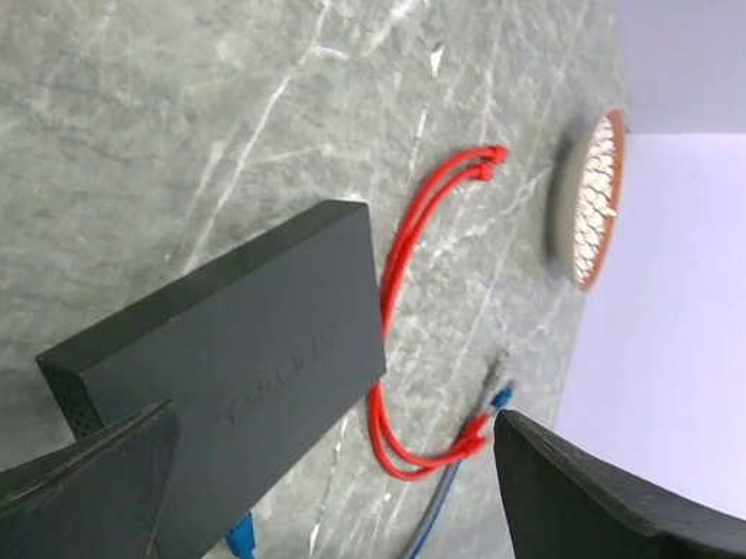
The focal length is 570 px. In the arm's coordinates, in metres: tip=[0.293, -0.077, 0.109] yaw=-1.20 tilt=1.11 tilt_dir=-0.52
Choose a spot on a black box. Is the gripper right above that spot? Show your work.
Black box: pixel (262, 343)
Going straight down, the gripper lands at: (153, 368)
Error right in the picture ≈ 0.052 m
Error up in the picture ≈ -0.002 m
Picture right, in the arm's axes = (cos(yaw), sin(yaw)) = (cos(-1.20), sin(-1.20)) = (0.362, -0.932)
Picture up, in the arm's axes = (-sin(yaw), cos(yaw)) = (0.932, 0.362)
Move = error right × picture right + error up × picture up = 0.052 × (0.362, -0.932) + (-0.002) × (0.932, 0.362) = (0.017, -0.049) m
Goal = tip + move = (0.293, -0.077) + (0.017, -0.049) = (0.310, -0.126) m
Length of the move = √(0.017² + (-0.049)²) = 0.052 m
Lined up (within 0.02 m)? 0.052 ≥ 0.02, so no
